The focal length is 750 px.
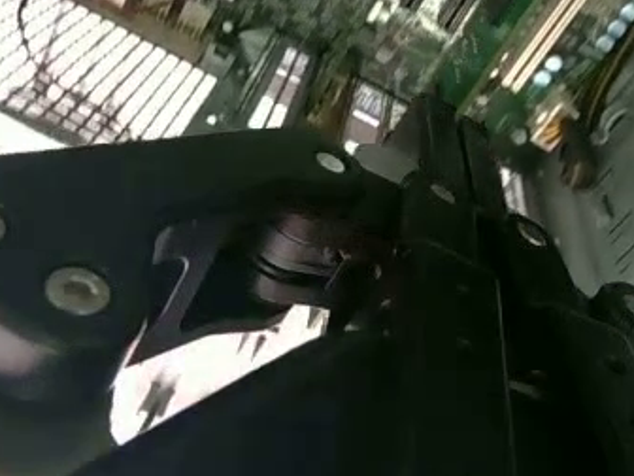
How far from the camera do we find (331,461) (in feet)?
0.243

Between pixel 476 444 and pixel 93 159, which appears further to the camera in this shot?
pixel 93 159

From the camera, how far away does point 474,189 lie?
13.5 cm

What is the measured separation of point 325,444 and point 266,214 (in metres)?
0.040

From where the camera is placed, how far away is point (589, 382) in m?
0.089

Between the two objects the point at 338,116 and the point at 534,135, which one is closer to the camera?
the point at 338,116

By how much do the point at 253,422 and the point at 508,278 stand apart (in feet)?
0.183

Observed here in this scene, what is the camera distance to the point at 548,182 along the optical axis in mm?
357

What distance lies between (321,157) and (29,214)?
4.8cm

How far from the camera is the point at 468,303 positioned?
0.094m

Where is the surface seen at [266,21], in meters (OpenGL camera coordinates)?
(-0.024, 0.105, -0.361)

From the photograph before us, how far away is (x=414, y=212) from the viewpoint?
0.113 m

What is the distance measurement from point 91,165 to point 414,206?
0.048 m

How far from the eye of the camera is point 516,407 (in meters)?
0.093

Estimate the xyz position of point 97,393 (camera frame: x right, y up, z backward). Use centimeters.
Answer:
(-2.2, -1.5, -7.8)

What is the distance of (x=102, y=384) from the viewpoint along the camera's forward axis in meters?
0.077

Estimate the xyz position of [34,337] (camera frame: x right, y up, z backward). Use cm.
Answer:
(-2.5, -0.9, -7.2)

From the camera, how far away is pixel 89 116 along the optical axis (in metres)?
0.277

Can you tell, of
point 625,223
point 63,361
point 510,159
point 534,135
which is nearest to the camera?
point 63,361

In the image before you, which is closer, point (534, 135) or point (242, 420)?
point (242, 420)

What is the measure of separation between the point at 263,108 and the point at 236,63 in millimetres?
67

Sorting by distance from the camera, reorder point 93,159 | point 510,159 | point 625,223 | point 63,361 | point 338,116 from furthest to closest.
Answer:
point 510,159 → point 338,116 → point 625,223 → point 93,159 → point 63,361

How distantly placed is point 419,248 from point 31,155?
50mm
